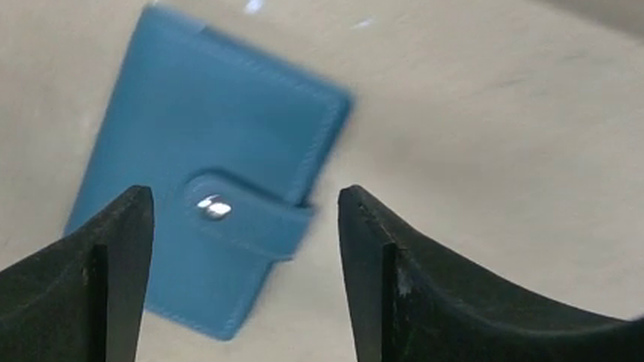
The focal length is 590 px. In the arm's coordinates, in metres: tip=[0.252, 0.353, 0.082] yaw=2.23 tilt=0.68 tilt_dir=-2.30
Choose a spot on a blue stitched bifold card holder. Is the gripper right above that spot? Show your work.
Blue stitched bifold card holder: at (214, 124)
Going straight down, the gripper lands at: (267, 151)
Error right in the picture ≈ -0.017 m
Error up in the picture ≈ 0.008 m
Picture right, in the arm's axes = (cos(yaw), sin(yaw)) = (cos(2.23), sin(2.23)) = (-0.612, 0.790)
Picture up, in the arm's axes = (-sin(yaw), cos(yaw)) = (-0.790, -0.612)
Move = error right × picture right + error up × picture up = -0.017 × (-0.612, 0.790) + 0.008 × (-0.790, -0.612) = (0.004, -0.018) m
New position = tip + move = (0.252, 0.353) + (0.004, -0.018) = (0.256, 0.335) m
Length of the move = √(0.004² + (-0.018)²) = 0.018 m
Lined up (within 0.02 m)? 0.018 < 0.02, so yes
